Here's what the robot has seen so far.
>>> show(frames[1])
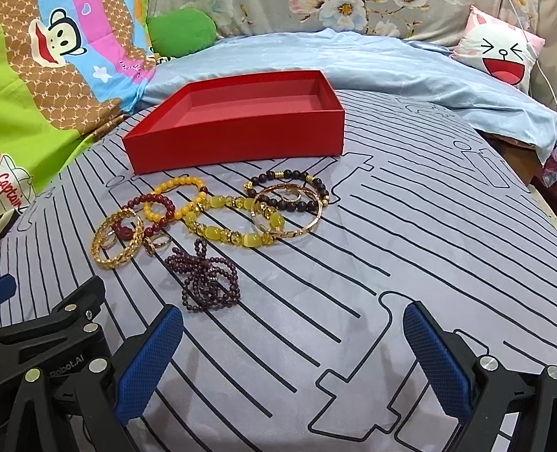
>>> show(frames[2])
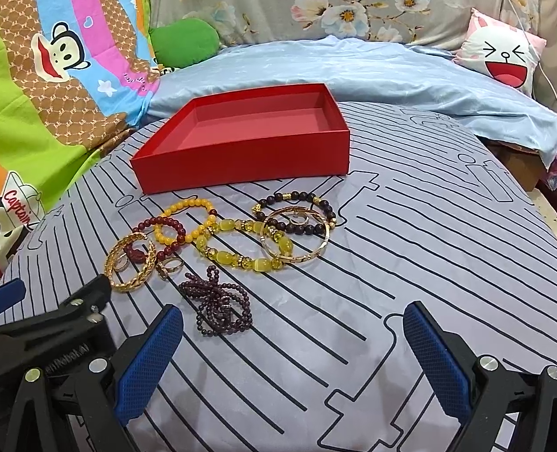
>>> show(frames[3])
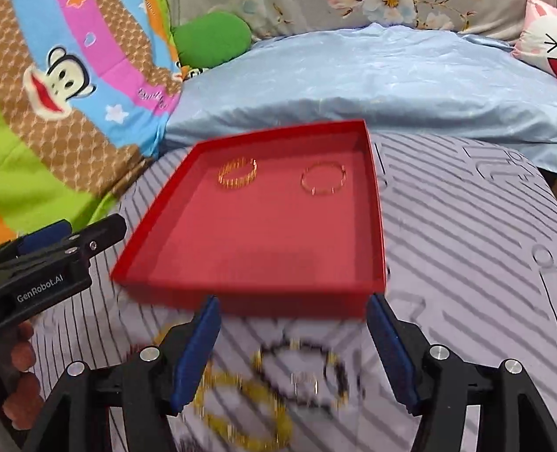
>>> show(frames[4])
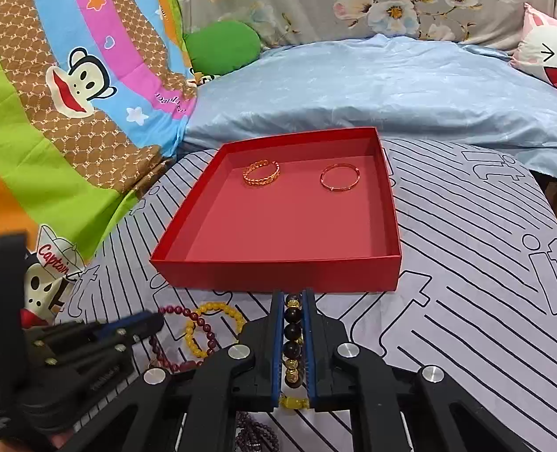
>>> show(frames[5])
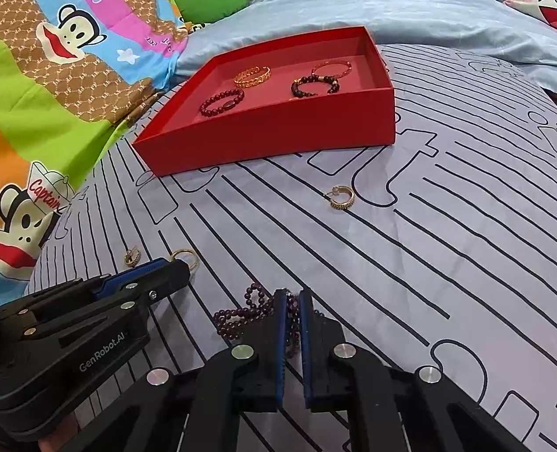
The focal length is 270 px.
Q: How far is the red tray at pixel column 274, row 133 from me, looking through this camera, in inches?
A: 8.3 inches.
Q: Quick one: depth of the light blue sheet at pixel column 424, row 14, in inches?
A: 14.6 inches.
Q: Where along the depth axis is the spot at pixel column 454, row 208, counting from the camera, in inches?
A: 6.0 inches.
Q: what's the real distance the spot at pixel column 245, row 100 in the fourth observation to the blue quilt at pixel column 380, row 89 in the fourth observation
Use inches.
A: 12.7 inches.
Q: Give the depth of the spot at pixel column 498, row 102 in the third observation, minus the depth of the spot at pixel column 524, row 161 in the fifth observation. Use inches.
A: 7.2 inches.
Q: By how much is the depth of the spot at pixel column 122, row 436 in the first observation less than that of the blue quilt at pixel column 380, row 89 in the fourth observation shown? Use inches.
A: 18.6 inches.
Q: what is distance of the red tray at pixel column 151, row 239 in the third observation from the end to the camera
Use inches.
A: 11.5 inches.
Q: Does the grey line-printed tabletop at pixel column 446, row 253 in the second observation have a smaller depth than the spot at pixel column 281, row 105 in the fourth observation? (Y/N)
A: Y.
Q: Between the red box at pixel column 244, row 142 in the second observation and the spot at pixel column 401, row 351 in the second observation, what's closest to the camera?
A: The spot at pixel column 401, row 351 in the second observation.
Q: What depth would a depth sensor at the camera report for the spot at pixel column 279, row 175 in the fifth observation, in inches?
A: 8.5 inches.
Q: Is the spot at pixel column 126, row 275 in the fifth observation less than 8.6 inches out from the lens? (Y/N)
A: Y.
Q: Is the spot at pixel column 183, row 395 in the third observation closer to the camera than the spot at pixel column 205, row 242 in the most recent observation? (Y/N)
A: Y.
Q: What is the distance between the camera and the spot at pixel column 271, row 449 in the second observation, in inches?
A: 4.2 inches.
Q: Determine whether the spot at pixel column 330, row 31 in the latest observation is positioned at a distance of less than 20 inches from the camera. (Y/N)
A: Y.
